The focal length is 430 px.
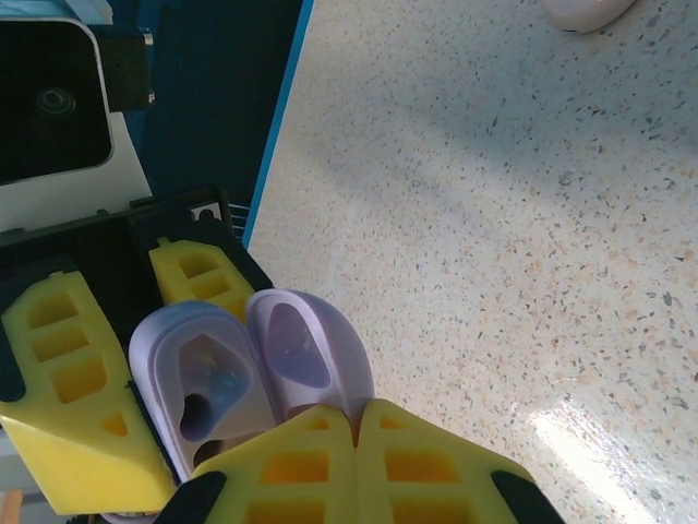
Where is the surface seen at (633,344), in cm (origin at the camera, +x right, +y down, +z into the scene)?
(11.6, 3.2, 17.3)

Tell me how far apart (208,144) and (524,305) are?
1.847 ft

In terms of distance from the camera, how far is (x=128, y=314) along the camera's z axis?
0.142m

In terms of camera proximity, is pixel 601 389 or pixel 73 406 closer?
pixel 73 406

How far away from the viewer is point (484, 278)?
0.245 metres

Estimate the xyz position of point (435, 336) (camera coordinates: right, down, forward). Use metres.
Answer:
(0.055, 0.045, 0.275)

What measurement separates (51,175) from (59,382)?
63 millimetres

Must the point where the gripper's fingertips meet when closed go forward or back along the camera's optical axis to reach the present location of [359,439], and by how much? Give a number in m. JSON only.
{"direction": "back", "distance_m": 0.021}

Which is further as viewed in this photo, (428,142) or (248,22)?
(248,22)

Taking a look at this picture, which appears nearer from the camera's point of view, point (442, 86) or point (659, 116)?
point (659, 116)

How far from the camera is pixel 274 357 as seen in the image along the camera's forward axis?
0.096 metres

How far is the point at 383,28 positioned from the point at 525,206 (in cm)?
24.2

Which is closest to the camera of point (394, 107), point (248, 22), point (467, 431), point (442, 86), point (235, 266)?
point (235, 266)

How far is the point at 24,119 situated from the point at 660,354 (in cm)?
22.4

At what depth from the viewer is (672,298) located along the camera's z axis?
0.163 m

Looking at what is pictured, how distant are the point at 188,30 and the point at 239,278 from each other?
22.68 inches

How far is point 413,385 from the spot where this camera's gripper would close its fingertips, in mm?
205

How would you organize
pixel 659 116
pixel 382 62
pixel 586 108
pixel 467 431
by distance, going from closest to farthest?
1. pixel 659 116
2. pixel 586 108
3. pixel 467 431
4. pixel 382 62

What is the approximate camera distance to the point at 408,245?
1.022ft

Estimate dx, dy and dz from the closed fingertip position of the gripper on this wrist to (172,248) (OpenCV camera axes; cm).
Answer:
(-5.5, -4.0, 3.5)

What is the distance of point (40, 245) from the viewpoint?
126 mm

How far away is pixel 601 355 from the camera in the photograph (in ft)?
0.602

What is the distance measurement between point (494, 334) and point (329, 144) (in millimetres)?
287

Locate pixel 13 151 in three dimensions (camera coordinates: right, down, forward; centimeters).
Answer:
(-8.9, -3.1, 11.2)

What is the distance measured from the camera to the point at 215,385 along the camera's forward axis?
0.090 m

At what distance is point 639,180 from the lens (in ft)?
0.583

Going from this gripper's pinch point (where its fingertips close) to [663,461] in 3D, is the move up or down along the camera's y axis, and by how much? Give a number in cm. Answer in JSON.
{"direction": "down", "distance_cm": 3.9}
